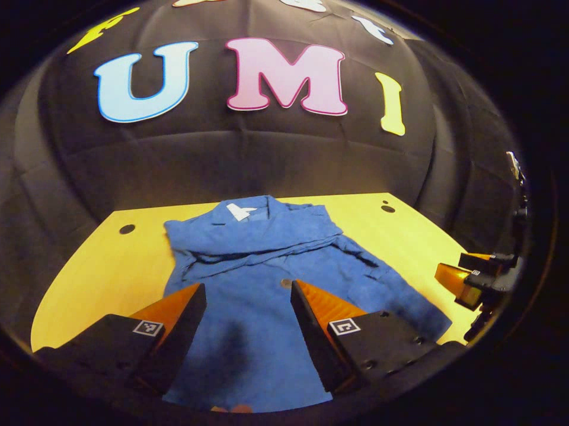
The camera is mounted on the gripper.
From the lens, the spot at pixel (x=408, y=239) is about 421 millimeters away.
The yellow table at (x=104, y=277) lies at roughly 222 millimeters from the camera.
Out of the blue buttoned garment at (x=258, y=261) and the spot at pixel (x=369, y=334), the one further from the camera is the blue buttoned garment at (x=258, y=261).
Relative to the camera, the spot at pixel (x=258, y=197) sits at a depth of 538 millimeters.
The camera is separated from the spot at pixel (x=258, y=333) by 197 millimeters.
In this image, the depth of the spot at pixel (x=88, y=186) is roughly 383 millimeters.
